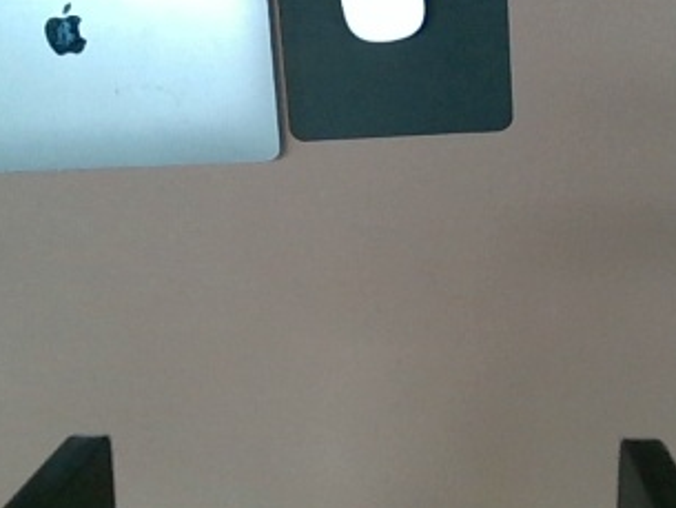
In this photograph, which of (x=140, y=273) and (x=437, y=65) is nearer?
(x=437, y=65)

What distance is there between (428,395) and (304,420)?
101 mm

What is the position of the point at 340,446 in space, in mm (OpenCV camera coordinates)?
(3, 151, 704)

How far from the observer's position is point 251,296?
676 millimetres

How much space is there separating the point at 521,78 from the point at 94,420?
433 mm

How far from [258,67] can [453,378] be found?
279 millimetres

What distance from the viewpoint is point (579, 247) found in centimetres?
63.0

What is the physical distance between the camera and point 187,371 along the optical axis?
2.304 ft

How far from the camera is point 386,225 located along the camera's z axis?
2.116 ft

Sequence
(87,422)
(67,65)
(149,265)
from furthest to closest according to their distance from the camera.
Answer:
(87,422) > (149,265) > (67,65)

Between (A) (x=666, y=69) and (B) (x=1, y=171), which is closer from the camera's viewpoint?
(A) (x=666, y=69)

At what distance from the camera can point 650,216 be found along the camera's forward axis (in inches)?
24.24

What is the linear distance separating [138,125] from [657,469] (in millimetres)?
559

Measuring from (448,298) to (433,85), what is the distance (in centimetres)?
16.2

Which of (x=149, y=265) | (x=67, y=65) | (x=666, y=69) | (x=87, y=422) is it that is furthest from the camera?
(x=87, y=422)

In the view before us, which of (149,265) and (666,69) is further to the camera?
(149,265)

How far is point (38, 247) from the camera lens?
2.255 feet

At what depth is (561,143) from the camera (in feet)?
1.998

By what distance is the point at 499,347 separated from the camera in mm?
662

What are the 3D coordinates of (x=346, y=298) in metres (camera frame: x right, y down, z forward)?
(0.008, 0.033, 0.667)

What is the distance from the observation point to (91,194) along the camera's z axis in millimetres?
669

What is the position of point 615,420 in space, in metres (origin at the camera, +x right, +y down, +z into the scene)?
(0.216, 0.129, 0.667)

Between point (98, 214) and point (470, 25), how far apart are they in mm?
315
